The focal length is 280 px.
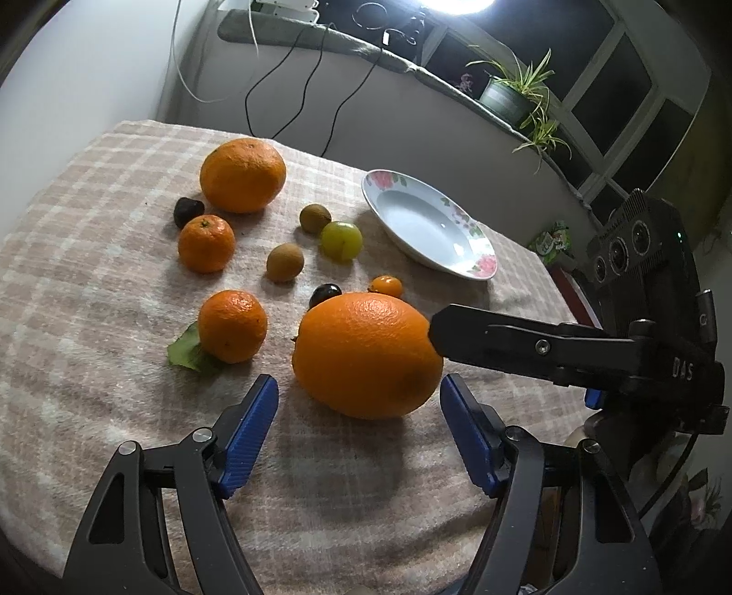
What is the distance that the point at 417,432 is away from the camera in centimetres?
16.0

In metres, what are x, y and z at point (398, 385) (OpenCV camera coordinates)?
(0.016, 0.035, 0.118)

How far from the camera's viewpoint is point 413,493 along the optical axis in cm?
13.2

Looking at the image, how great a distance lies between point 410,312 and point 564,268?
1073 mm

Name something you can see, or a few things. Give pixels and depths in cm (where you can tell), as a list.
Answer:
- small orange tomato [387,285]: 20.7 cm
- cloth [91,256]
- large orange [367,354]: 11.5 cm
- white floral plate [476,266]: 29.3 cm
- green grape [341,240]: 21.6 cm

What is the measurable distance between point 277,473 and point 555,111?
1.954 metres

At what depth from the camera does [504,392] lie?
0.217 meters

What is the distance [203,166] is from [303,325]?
0.546ft

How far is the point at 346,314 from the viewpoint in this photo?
122mm

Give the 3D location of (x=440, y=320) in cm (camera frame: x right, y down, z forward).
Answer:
(2.7, 0.5, 9.3)

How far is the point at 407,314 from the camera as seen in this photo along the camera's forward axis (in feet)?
0.423

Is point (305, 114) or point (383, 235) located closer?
point (383, 235)

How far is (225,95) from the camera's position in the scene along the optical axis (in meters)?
0.427

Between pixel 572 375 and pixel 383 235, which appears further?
pixel 383 235

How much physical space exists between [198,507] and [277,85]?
645 millimetres

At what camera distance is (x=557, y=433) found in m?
0.217

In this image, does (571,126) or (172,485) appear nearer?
(172,485)

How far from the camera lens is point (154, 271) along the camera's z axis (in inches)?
5.77
